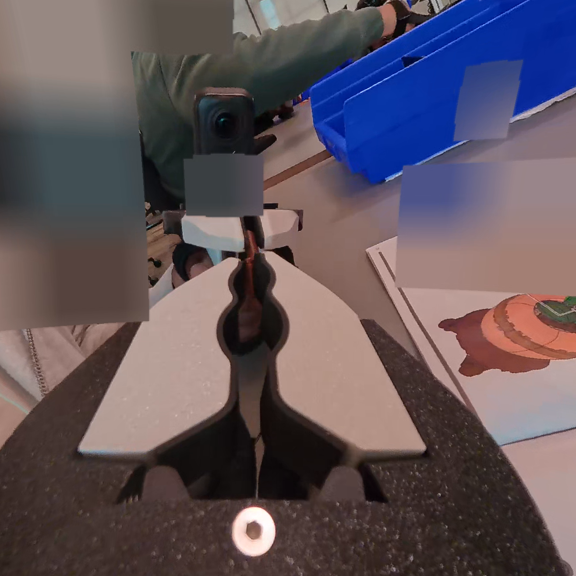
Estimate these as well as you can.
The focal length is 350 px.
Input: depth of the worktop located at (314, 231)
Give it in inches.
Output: 16.1 in
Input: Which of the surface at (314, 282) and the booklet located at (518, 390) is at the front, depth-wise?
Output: the surface at (314, 282)
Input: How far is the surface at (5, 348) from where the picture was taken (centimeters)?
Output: 21.6 cm
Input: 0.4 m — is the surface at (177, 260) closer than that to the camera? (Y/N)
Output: Y
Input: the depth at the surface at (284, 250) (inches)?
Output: 8.4 in
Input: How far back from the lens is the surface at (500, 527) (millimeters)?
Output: 57 mm
